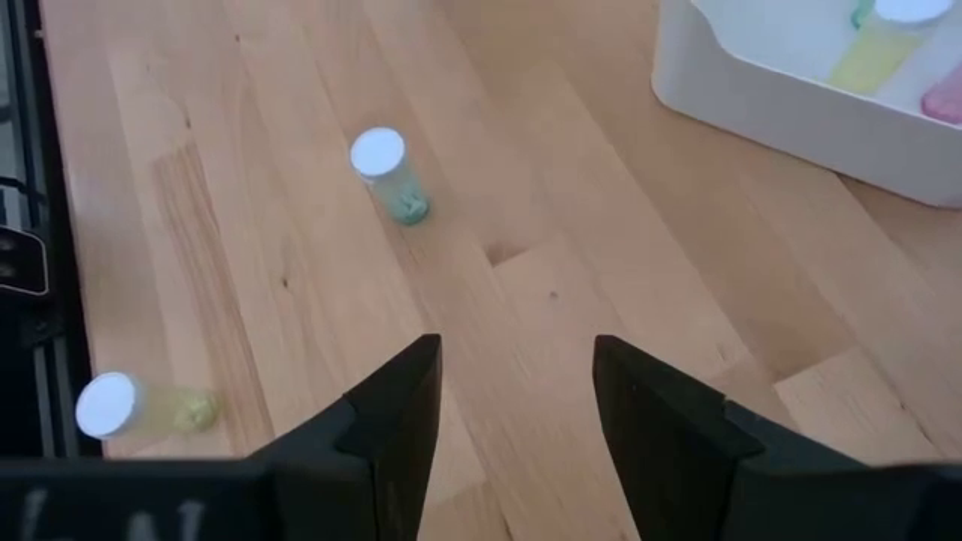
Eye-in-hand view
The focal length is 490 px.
I'm aiming for the yellowish bottle located at [125, 406]: left or right from here? -> Left.
distance from camera to the yellowish bottle located at [125, 406]? -> 20.5 centimetres.
What's the vertical misalignment between the gripper heading and the yellowish bottle located at [125, 406], seen in the wrist cam? -> 7.0 centimetres down.
